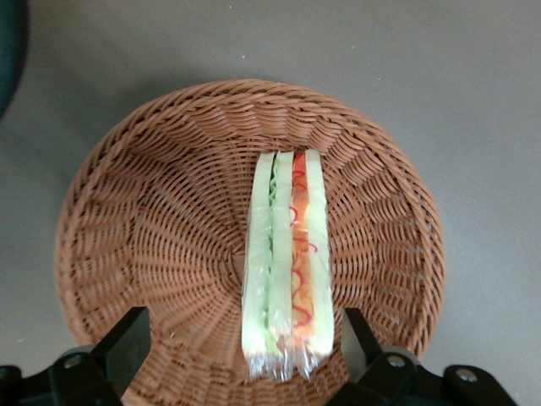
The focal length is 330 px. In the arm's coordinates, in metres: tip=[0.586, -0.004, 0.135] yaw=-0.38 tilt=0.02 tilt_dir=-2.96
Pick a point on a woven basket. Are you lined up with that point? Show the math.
Woven basket: pixel (153, 220)
Spot straight below the gripper: (252, 289)
Offset right in the image ≈ -0.091 m
Offset up in the image ≈ 0.021 m
Image right, in the arm's axes = (cos(yaw), sin(yaw)) = (cos(-0.38), sin(-0.38)) = (0.929, -0.371)
Image up, in the arm's axes = (-sin(yaw), cos(yaw)) = (0.371, 0.929)
Move = offset right × image right + offset up × image up = -0.091 × (0.929, -0.371) + 0.021 × (0.371, 0.929) = (-0.077, 0.053) m
New position = tip + move = (0.586, -0.004) + (-0.077, 0.053) = (0.509, 0.049) m
Distance to move = √((-0.077)² + 0.053²) = 0.093 m
Lined up (within 0.02 m)? 0.093 ≥ 0.02, so no
